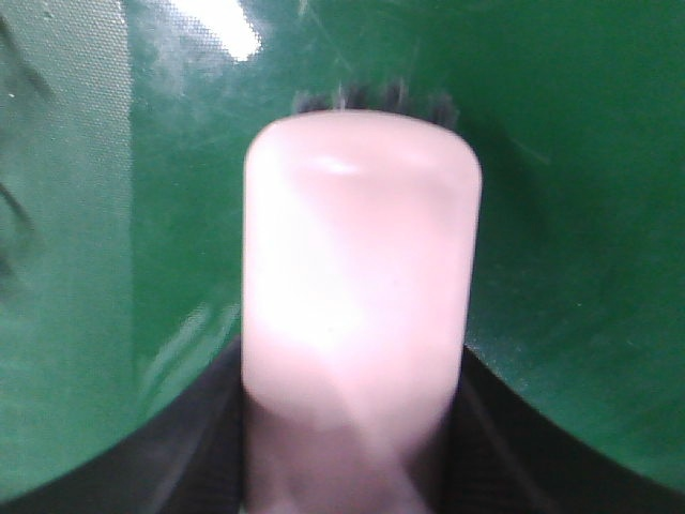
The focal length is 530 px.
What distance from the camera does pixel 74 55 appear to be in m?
0.171

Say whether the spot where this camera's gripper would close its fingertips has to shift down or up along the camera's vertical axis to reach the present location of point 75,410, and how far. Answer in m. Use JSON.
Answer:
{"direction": "down", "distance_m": 0.042}

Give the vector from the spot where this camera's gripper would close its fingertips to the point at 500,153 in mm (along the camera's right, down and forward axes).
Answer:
(52, -59, 53)

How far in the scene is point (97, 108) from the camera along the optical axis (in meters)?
0.177

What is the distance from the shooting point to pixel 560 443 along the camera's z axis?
0.272 feet

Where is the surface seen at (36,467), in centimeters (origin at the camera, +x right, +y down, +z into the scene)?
(-13.7, 10.2, 23.9)

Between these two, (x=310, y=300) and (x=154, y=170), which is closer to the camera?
(x=310, y=300)

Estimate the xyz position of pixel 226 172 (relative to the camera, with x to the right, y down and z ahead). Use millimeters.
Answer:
(-40, -23, 182)

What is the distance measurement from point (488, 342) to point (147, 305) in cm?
13.1

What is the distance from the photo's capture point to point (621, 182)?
17.4cm

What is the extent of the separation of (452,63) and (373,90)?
26mm

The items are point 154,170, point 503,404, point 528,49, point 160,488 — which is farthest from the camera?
point 154,170

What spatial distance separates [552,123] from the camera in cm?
16.9

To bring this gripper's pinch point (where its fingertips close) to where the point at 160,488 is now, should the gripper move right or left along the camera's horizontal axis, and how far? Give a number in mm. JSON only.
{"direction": "left", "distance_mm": 24}

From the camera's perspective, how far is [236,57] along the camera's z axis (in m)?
0.168

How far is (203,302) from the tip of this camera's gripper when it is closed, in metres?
0.097

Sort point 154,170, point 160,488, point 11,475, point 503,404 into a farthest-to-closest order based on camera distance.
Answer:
point 11,475 > point 154,170 > point 503,404 > point 160,488

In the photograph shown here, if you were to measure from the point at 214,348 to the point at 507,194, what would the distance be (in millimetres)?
124

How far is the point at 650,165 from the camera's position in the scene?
172 mm

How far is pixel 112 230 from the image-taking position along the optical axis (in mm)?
193

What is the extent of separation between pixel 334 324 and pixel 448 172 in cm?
3.4

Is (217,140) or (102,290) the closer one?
(217,140)

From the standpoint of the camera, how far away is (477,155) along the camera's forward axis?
0.174 m

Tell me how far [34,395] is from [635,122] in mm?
249

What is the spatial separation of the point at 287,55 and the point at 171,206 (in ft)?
0.218

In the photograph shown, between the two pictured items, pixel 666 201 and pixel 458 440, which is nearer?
pixel 458 440

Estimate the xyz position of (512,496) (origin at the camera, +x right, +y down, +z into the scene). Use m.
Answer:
(0.020, 0.030, 0.062)
